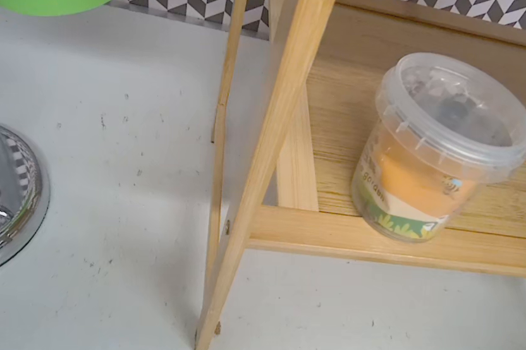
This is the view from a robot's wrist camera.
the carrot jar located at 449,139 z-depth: 0.17 meters
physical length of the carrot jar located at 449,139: 0.09 meters
